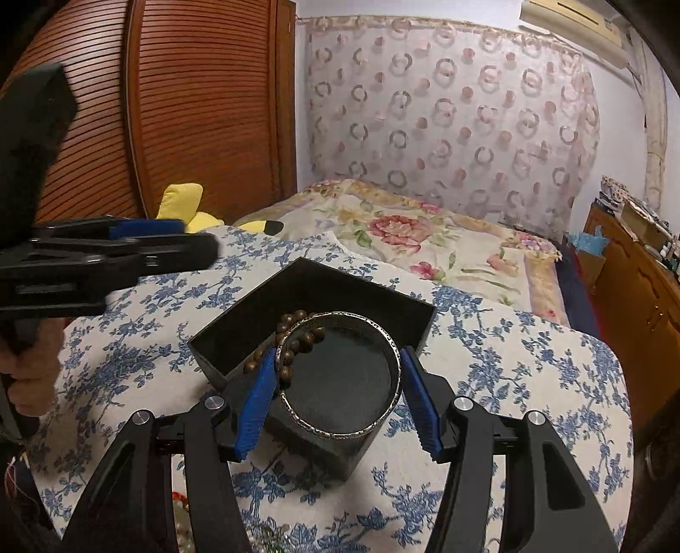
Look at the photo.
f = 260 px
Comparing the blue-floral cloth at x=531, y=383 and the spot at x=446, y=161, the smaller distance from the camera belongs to the blue-floral cloth at x=531, y=383.
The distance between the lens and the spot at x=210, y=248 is 12 centimetres.
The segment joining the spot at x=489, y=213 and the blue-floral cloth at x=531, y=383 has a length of 193 centimetres.
